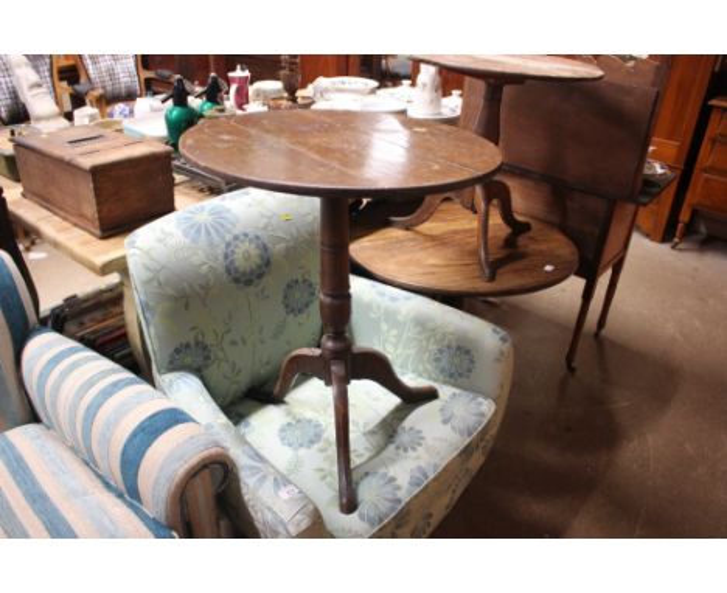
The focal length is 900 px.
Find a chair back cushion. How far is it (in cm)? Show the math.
Location: (229, 287)
Endpoints: (180, 370), (283, 194)
Span in the image = √((283 - 180)² + (370 - 194)²) = 204 px
Real span ≈ 47.6 cm
Depth = focal length · real span / span in the image = 900 · 47.6 / 204 = 210.0 cm
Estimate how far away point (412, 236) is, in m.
2.63
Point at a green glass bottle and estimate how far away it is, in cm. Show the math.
Location: (179, 114)
Endpoints: (176, 149), (180, 76)
Span in the image = √((180 - 176)² + (149 - 76)²) = 73 px
Real span ≈ 19.7 cm
Depth = focal length · real span / span in the image = 900 · 19.7 / 73 = 242.9 cm
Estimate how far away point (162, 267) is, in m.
1.97
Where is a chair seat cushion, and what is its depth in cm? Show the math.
Location: (381, 450)
Endpoints: (244, 435), (480, 463)
Span in the image = √((480 - 244)² + (463 - 435)²) = 238 px
Real span ≈ 55.5 cm
Depth = focal length · real span / span in the image = 900 · 55.5 / 238 = 209.9 cm
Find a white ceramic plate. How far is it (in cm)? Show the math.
Location: (362, 104)
Endpoints: (314, 103), (406, 104)
Span in the image = √((406 - 314)² + (104 - 103)²) = 92 px
Real span ≈ 28.1 cm
Depth = focal length · real span / span in the image = 900 · 28.1 / 92 = 274.9 cm
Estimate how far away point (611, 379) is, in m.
3.19
